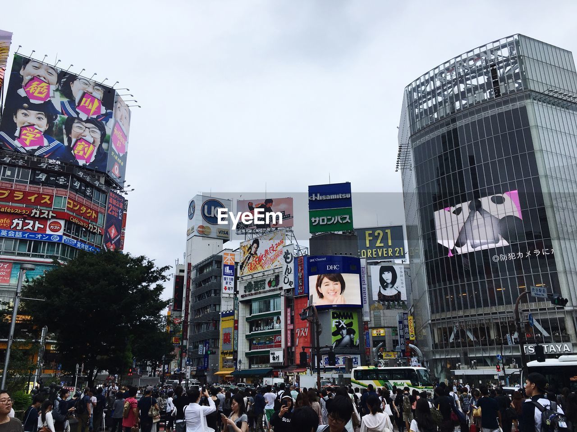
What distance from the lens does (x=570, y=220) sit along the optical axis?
183 feet

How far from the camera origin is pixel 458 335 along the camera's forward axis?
58.7 m

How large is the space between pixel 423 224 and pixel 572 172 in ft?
66.1

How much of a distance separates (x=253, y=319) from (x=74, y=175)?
34511 mm

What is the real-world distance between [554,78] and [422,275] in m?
33.0

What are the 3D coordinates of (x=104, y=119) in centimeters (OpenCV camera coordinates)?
(-2743, -1447, 6644)

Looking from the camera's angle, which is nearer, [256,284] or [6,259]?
[6,259]

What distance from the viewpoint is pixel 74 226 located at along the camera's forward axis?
194 ft

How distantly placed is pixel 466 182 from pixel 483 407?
178 feet

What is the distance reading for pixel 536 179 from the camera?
2216 inches

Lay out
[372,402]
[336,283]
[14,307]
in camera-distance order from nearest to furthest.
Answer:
[372,402] < [14,307] < [336,283]

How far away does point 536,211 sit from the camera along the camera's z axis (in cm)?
5566

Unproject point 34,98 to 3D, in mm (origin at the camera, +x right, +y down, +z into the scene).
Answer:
(-34692, -16099, 60906)

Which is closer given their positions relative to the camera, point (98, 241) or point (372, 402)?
point (372, 402)

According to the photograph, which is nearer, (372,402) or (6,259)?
(372,402)

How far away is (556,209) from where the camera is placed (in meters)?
55.2

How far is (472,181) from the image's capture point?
200 feet

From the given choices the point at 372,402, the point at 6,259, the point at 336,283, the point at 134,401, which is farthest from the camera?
the point at 336,283

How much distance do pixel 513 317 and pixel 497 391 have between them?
148 feet

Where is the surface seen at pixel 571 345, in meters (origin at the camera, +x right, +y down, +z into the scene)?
(31.66, 14.50, 49.91)

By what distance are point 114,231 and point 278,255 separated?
24.7 m

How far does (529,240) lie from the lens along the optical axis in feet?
182

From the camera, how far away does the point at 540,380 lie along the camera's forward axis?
22.6 feet
